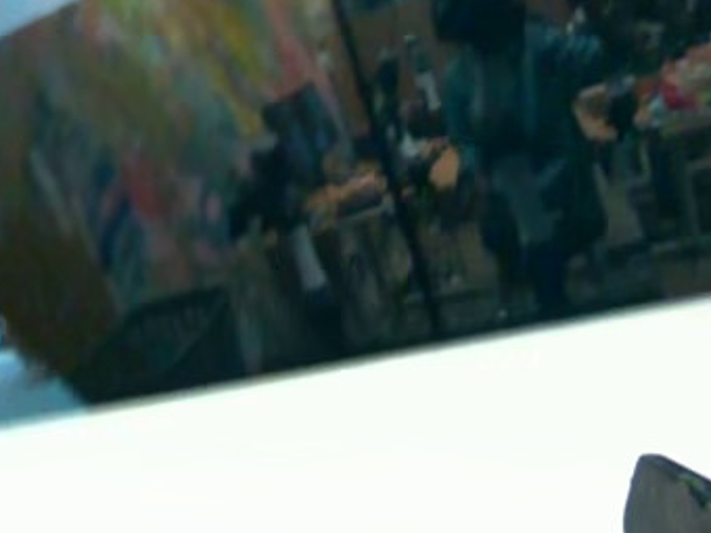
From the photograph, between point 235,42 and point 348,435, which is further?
point 348,435

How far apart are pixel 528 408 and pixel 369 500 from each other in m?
0.20

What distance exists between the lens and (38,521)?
845 mm

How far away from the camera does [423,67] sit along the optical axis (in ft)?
1.99

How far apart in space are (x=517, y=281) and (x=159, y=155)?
368 mm

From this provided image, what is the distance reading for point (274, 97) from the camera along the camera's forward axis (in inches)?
24.90

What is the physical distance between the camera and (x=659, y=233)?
2.038ft

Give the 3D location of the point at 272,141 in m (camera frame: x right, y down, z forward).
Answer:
(-0.080, -0.120, 0.647)

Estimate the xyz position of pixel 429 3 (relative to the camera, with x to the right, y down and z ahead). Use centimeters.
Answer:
(6.1, -22.2, 58.7)

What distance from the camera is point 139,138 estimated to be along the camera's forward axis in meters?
0.66

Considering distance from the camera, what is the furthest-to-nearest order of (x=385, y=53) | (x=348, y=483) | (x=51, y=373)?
(x=51, y=373)
(x=348, y=483)
(x=385, y=53)

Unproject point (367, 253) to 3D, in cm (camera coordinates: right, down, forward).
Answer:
(0.9, -1.2, 67.2)

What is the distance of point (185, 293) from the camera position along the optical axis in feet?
2.36

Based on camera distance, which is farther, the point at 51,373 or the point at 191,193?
the point at 51,373

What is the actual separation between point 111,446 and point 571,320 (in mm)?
530

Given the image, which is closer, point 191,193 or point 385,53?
point 385,53

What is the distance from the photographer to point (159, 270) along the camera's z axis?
2.342 feet

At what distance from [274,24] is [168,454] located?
0.48m

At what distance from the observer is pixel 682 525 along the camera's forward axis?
0.09 meters

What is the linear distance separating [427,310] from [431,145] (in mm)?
162

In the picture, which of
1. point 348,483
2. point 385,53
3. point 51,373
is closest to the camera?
point 385,53

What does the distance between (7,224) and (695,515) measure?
2.529ft

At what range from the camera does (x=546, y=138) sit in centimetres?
61.0
